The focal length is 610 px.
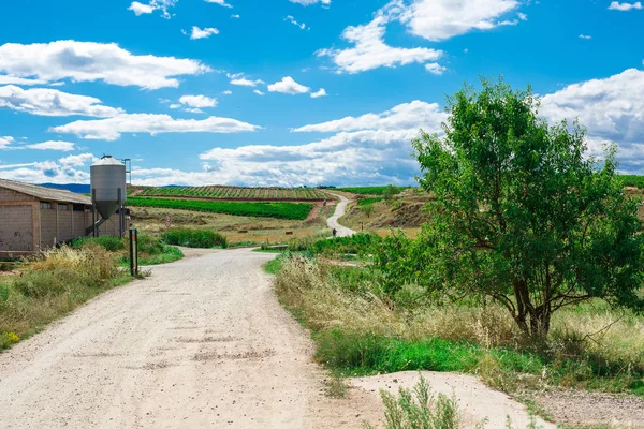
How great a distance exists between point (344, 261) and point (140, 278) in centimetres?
853

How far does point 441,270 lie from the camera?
10.4 metres

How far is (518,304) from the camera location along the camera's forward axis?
10852 millimetres

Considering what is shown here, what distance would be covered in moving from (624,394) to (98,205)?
36.1m

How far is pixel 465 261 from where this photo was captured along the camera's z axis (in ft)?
34.3

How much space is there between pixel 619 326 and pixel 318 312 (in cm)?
616

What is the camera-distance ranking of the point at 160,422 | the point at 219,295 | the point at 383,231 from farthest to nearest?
the point at 383,231
the point at 219,295
the point at 160,422

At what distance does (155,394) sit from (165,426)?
4.47 feet

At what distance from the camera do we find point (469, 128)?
10641 mm

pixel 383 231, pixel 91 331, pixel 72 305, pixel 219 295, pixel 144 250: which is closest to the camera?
pixel 91 331

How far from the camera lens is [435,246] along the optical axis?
34.9 feet

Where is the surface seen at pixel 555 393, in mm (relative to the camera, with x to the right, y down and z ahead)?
(2997, 2294, 7871)

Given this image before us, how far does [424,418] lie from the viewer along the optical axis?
5.31 metres

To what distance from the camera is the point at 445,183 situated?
10539mm

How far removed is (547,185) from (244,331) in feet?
21.5

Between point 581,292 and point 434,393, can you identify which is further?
point 581,292

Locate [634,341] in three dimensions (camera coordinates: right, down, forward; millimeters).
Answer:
(5454, 2217, 10688)

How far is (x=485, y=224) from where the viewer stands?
419 inches

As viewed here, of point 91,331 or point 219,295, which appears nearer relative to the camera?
point 91,331

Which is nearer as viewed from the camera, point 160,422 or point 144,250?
point 160,422

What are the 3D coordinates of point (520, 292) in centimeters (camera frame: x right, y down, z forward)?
(355, 139, 1098)

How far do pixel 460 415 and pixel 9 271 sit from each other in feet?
78.8

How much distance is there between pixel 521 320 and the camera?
10773mm
